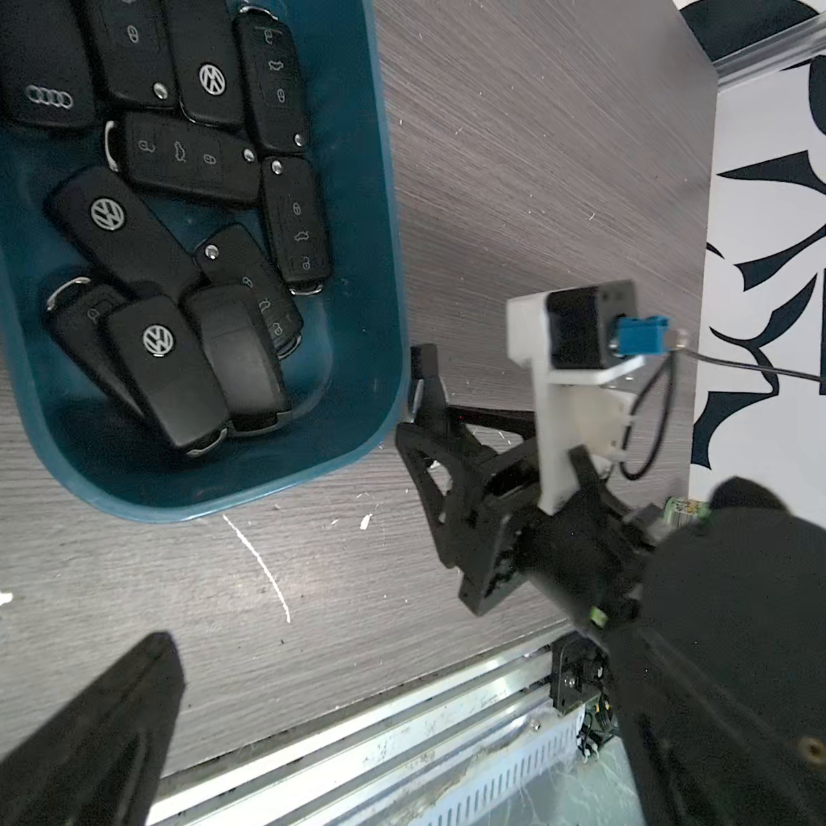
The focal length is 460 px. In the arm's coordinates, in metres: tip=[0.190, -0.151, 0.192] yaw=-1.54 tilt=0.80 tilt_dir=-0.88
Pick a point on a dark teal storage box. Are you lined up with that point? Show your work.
Dark teal storage box: pixel (348, 368)
Spot straight below the gripper: (163, 502)
Gap right in the picture ≈ 0.096 m
Gap up in the picture ≈ 0.065 m
Picture right, in the arm's axes = (cos(yaw), sin(yaw)) = (cos(-1.54), sin(-1.54)) = (0.031, -1.000)
Picture up, in the arm's axes = (-sin(yaw), cos(yaw)) = (1.000, 0.031)
Move = gap right × picture right + gap up × picture up = 0.096 × (0.031, -1.000) + 0.065 × (1.000, 0.031) = (0.068, -0.094) m
Goal = tip + move = (0.190, -0.151) + (0.068, -0.094) = (0.258, -0.245) m
Distance to move = √(0.068² + (-0.094)²) = 0.116 m
Lined up (within 0.02 m)? 0.116 ≥ 0.02, so no
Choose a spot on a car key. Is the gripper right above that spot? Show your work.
Car key: pixel (229, 256)
Spot straight below the gripper: (163, 502)
Gap right in the picture ≈ 0.025 m
Gap up in the picture ≈ 0.114 m
Picture right, in the arm's axes = (cos(yaw), sin(yaw)) = (cos(-1.54), sin(-1.54)) = (0.031, -1.000)
Picture up, in the arm's axes = (-sin(yaw), cos(yaw)) = (1.000, 0.031)
Move = gap right × picture right + gap up × picture up = 0.025 × (0.031, -1.000) + 0.114 × (1.000, 0.031) = (0.115, -0.021) m
Goal = tip + move = (0.190, -0.151) + (0.115, -0.021) = (0.305, -0.172) m
Distance to move = √(0.115² + (-0.021)²) = 0.117 m
Lined up (within 0.02 m)? 0.117 ≥ 0.02, so no
